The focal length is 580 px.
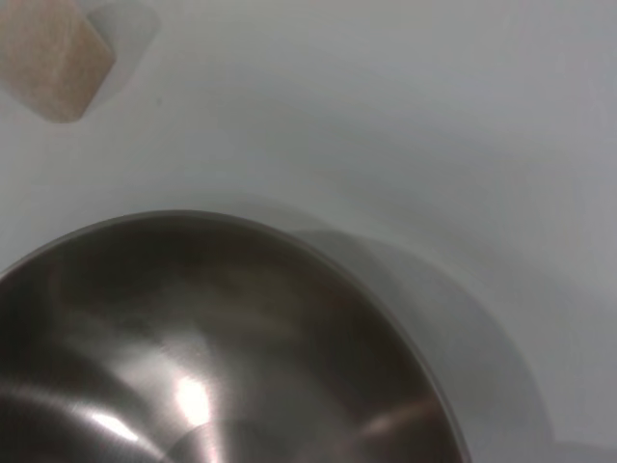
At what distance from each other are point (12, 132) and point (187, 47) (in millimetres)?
121

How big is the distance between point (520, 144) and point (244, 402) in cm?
18.2

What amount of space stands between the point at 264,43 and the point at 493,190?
6.30 inches

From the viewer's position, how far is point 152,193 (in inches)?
12.89

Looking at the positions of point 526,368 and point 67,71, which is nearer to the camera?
point 526,368

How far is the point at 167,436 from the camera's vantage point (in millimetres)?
271

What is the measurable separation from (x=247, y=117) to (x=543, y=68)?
6.26 inches

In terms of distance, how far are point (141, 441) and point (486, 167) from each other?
0.686 feet

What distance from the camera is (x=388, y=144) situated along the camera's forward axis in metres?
0.306

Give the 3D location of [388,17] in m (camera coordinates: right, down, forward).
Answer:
(0.042, -0.122, 0.333)

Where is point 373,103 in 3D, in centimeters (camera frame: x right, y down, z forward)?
(3.2, -7.0, 31.6)

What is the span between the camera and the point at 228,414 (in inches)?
10.58

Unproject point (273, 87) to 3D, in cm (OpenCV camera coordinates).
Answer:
(-2.4, -8.3, 33.4)

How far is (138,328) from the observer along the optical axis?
0.889 ft

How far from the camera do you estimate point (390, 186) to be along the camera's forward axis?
0.297 metres

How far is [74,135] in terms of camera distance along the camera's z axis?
0.353 metres

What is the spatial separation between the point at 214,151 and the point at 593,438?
231mm

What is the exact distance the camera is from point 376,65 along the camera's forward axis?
324 millimetres

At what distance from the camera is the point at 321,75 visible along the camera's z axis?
1.083 ft

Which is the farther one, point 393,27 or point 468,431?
point 393,27
